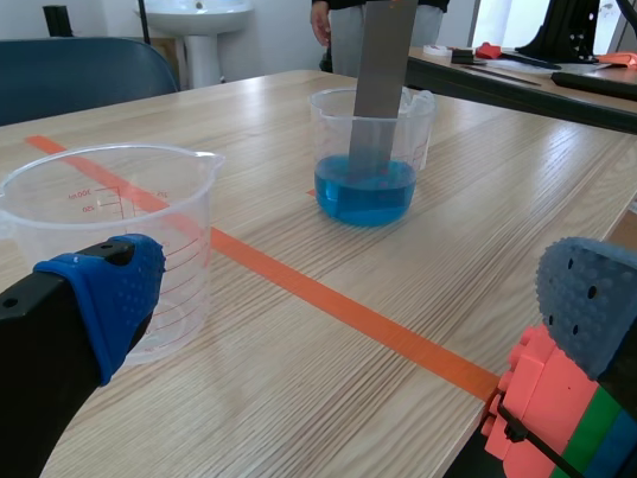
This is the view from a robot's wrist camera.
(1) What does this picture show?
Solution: A gripper with blue-tipped fingers is at a wooden table that holds an empty clear measuring cup, another cup of blue liquid with a flat grey strip in it, and a line of orange tape.
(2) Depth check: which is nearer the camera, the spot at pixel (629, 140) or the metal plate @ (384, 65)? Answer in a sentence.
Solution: The metal plate @ (384, 65) is closer.
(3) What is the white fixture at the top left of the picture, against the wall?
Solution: A pedestal sink
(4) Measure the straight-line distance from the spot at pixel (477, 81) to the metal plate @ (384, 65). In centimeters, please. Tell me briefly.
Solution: Around 76.4 centimetres.
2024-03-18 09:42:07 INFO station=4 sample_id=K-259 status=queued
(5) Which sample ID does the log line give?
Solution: K-259
